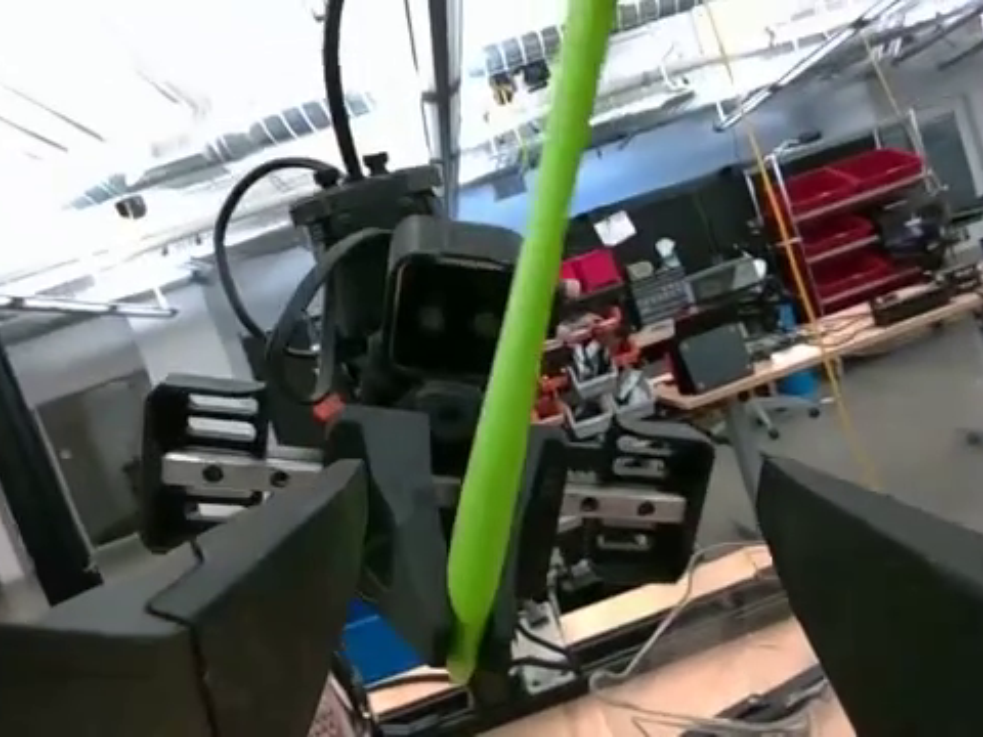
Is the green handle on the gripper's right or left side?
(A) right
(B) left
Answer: B
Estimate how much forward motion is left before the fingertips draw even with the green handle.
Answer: 0.8 in
